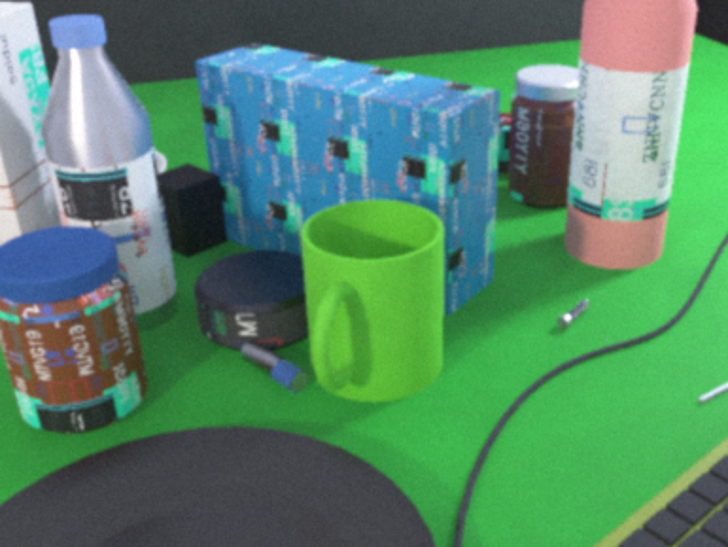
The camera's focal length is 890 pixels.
The box at (350, 148) and the mug at (375, 298): which of them is farther from the lens?
Between the box at (350, 148) and the mug at (375, 298), the greater distance from the camera belongs to the box.
What's the depth of pixel (396, 379) in this frame? Report lengths in centimetres.
The distance from the camera to pixel (396, 379) is 52.2 centimeters.
Determine the distance from the box at (350, 148) to the mug at (375, 298). Report lengths in centimetres.
The distance from the box at (350, 148) to the mug at (375, 298) is 14.7 centimeters.
Depth reading at pixel (91, 485)? Report lengths in centimetres.
Pixel (91, 485) appears at a camera distance of 45.6 centimeters.
